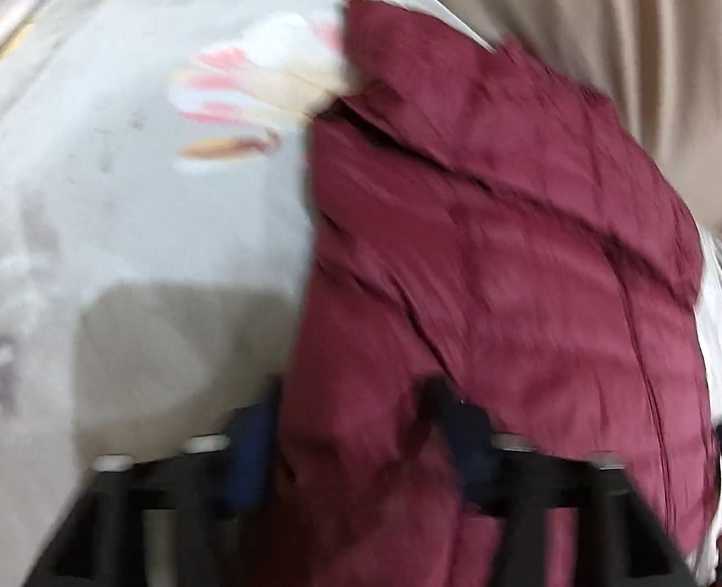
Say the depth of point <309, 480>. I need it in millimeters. ~91 millimeters
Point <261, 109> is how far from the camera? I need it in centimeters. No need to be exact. ~18 centimeters
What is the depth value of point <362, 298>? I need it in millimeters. ~129 millimeters
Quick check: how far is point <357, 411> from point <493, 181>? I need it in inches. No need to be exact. ~6 inches
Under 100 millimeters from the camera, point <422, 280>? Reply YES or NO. NO
